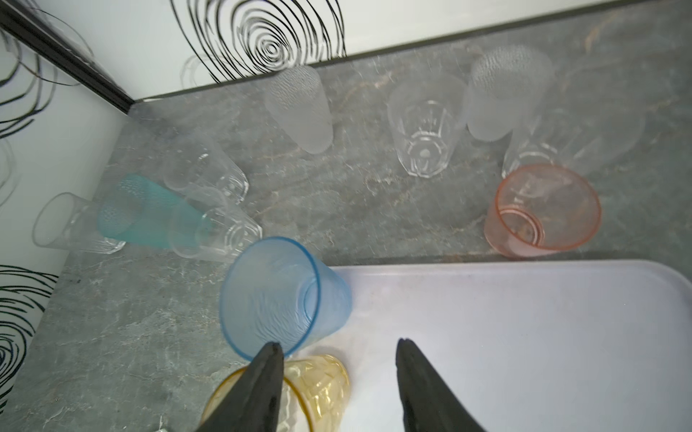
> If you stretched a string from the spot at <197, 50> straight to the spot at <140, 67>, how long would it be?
16.5 cm
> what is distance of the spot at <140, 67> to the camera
55.0 cm
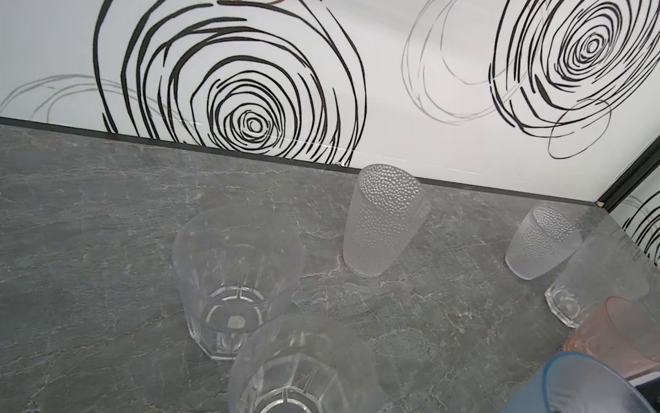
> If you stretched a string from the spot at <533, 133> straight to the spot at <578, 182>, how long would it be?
20.5 cm
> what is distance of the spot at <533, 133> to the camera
56.4 cm
